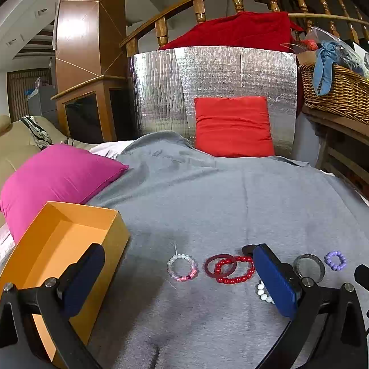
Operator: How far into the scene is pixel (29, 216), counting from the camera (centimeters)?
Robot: Roughly 27 cm
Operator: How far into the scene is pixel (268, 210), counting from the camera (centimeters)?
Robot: Roughly 37 cm
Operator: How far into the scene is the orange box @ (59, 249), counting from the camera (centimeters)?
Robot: Roughly 26 cm
